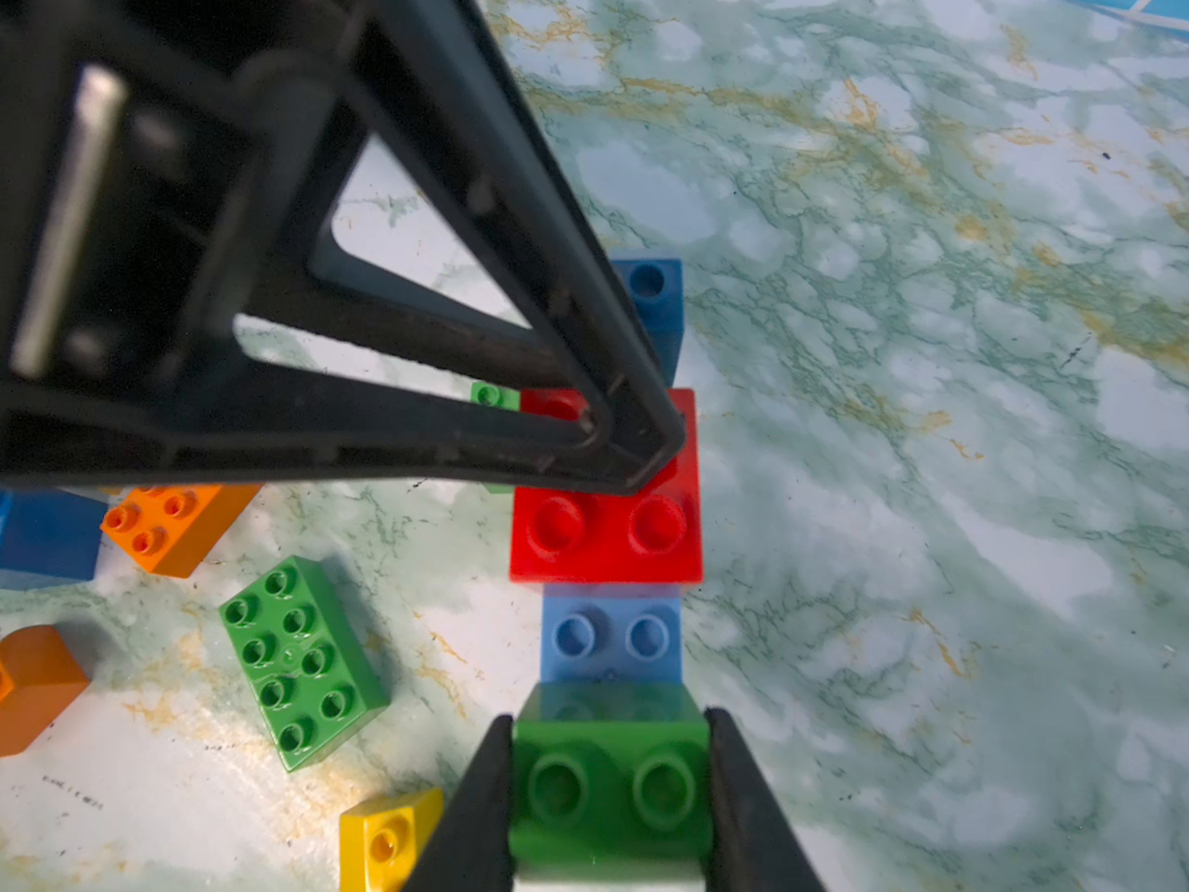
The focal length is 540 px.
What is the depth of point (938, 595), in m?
0.206
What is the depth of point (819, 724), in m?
0.194
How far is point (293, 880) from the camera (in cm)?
18.4
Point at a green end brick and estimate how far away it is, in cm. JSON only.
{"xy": [315, 684], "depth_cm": 18.7}
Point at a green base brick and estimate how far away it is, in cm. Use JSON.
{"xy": [608, 744], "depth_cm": 8.3}
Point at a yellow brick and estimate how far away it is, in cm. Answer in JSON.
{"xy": [385, 827], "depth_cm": 16.1}
